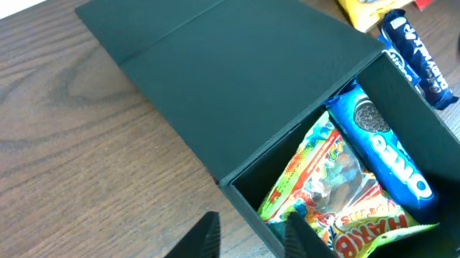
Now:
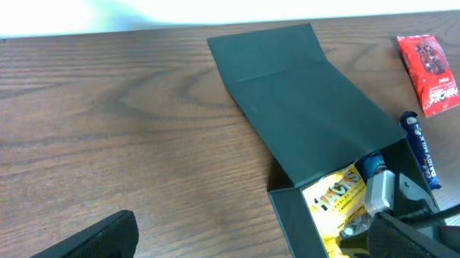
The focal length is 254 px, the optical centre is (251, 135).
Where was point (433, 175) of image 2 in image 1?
[443, 87]
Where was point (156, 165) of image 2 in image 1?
[55, 202]
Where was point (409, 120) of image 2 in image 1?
[394, 22]
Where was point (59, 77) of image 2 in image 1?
out of view
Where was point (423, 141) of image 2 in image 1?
[420, 46]
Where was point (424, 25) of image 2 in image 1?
out of view
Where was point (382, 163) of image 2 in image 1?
[363, 97]
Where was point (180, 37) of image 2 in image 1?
[34, 20]
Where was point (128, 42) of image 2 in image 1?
out of view
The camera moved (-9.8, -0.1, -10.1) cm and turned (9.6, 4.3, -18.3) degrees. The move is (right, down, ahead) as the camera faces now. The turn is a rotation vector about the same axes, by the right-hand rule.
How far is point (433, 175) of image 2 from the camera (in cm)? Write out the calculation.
Same point in image 1: (443, 87)
Lens distortion: small
With the camera's turn undone = (443, 87) rotated by (-9.6, -4.3, 18.3) degrees = (414, 187)
Shift in x = 414 - 433 = -19 px
Pixels from centre = 414 - 251 = 163 px
Depth = (focal length * move right - pixels from centre * move ahead) / shift = (254 * (-9.8) - 163 * (-10.1)) / (-19) = (-2489.2 - (-1646.3)) / (-19) = -842.9 / (-19) = 44.4 cm
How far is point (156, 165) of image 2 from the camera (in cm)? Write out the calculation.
Same point in image 1: (55, 202)
Lens distortion: small
With the camera's turn undone = (55, 202) rotated by (-9.6, -4.3, 18.3) degrees = (-6, 178)
Shift in x = -6 - 156 = -162 px
Pixels from centre = -6 - 251 = -257 px
Depth = (focal length * move right - pixels from centre * move ahead) / shift = (254 * (-9.8) - (-257) * (-10.1)) / (-162) = (-2489.2 - 2595.7) / (-162) = -5084.9 / (-162) = 31.4 cm
